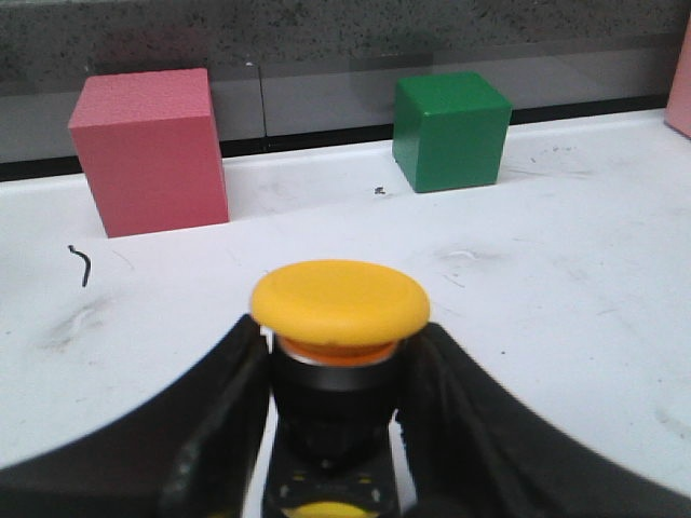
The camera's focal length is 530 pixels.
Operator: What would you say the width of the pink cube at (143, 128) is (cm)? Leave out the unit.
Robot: 5.9
